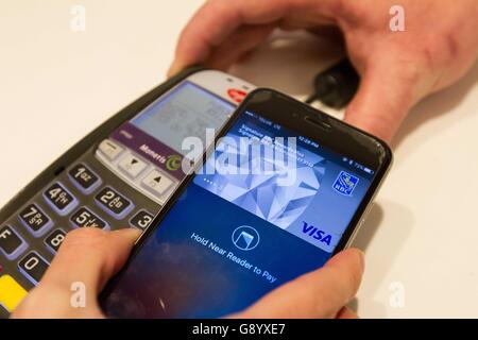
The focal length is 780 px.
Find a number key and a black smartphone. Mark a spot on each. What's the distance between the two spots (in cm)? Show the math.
Number key: pixel (114, 203), depth ≈ 33.1 cm
Black smartphone: pixel (252, 213), depth ≈ 31.0 cm
Offset in the image plane ≈ 5.8 cm
Depth offset = 33.1 − 31.0 = 2.1 cm
Distance = √(offset in the image plane² + depth offset²) = √(5.8² + 2.1²) = 6.2 cm
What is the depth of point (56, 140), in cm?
38.6
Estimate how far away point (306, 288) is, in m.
0.267
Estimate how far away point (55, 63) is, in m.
0.422
